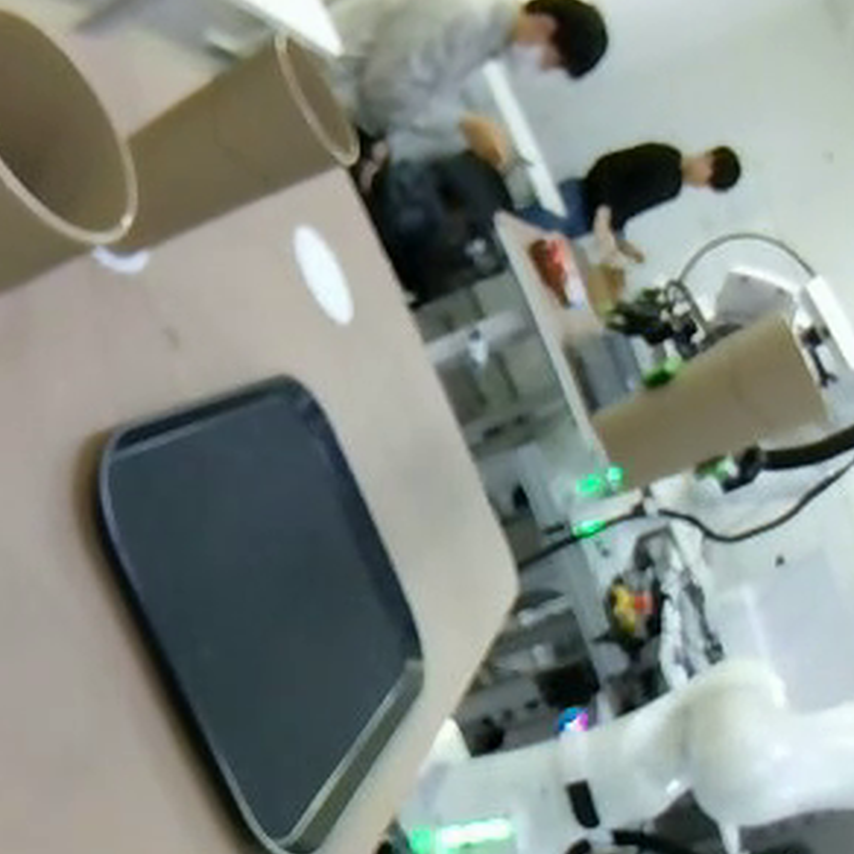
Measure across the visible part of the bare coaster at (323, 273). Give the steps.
Actual size: about 10.2 cm
Edges: (298, 225), (347, 322)
Size in pixels = sqrt((347 - 298)^2 + (322 - 225)^2) = 109 px
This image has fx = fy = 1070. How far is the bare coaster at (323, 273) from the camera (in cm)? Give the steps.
Depth = focal length * actual size / size in pixels = 1070 * 10.2 / 109 = 100.1 cm
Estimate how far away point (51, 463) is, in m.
0.513
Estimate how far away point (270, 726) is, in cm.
61.3
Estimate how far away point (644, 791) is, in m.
1.040
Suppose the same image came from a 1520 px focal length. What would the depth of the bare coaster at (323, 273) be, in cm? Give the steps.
Depth = focal length * actual size / size in pixels = 1520 * 10.2 / 109 = 142.2 cm
